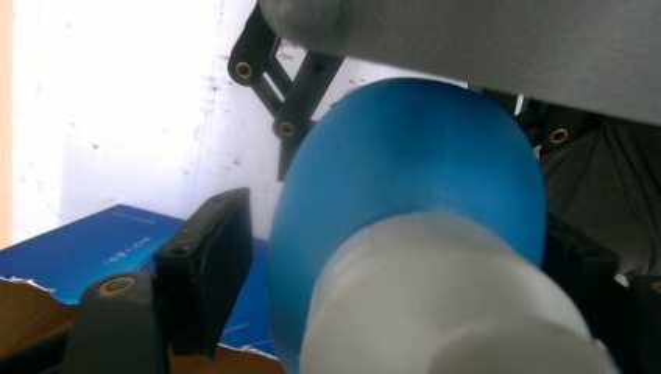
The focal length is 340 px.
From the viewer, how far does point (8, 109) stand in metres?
0.358

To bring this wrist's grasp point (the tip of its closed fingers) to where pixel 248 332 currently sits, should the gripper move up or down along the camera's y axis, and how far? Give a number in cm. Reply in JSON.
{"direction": "down", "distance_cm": 9.3}

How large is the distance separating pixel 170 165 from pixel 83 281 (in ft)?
0.502

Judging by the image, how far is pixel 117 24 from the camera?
1.078ft

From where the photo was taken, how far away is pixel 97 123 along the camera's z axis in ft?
1.166

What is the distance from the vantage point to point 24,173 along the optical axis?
376 millimetres

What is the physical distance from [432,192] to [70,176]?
1.421 feet

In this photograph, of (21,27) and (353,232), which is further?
(21,27)

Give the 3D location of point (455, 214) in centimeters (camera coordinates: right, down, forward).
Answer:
(2.6, 0.6, 7.0)

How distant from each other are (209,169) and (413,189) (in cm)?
32.5

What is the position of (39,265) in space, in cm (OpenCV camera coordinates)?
(-21.0, 5.7, 24.3)

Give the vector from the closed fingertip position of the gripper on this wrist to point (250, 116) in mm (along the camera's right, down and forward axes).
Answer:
(-91, -80, 230)

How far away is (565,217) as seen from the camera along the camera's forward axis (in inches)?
16.82

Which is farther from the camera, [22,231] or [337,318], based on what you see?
[22,231]

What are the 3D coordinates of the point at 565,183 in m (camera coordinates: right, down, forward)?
(0.311, -0.006, 0.446)

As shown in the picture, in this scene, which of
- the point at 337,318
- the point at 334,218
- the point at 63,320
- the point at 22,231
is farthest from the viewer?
the point at 22,231

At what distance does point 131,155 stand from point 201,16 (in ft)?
0.533

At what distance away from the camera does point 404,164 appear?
0.072 meters

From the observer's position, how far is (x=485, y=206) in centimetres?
7.4

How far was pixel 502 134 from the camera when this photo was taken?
0.082m

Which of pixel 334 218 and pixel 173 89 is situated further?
pixel 173 89

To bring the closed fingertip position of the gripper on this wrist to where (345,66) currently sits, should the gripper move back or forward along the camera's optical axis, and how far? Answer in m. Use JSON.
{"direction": "forward", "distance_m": 0.212}

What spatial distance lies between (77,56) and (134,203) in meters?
0.159

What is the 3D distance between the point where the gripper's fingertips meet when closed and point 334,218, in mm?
41

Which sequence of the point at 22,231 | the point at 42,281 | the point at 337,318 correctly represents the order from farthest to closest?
the point at 22,231 → the point at 42,281 → the point at 337,318

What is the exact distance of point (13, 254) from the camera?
247mm

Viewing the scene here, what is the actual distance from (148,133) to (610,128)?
56.3cm
